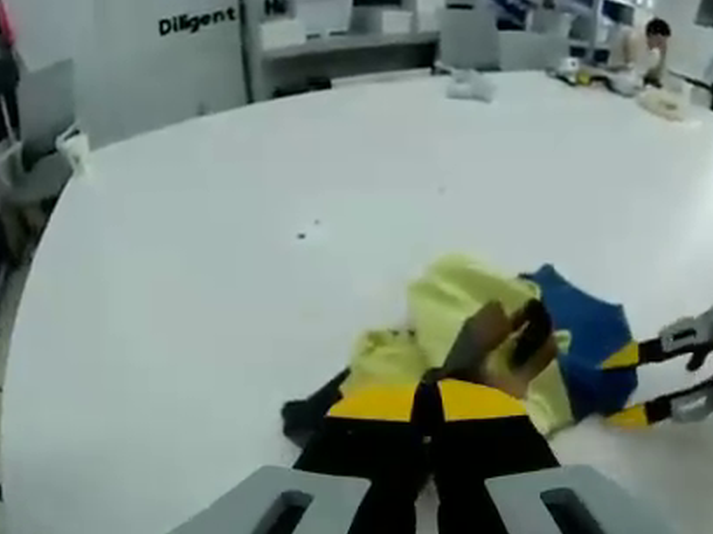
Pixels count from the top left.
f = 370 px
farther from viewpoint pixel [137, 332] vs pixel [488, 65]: pixel [488, 65]
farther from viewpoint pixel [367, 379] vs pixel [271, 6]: pixel [271, 6]
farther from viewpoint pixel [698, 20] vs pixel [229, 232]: pixel [698, 20]
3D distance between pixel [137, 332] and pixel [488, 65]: 233 cm
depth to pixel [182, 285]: 43 cm
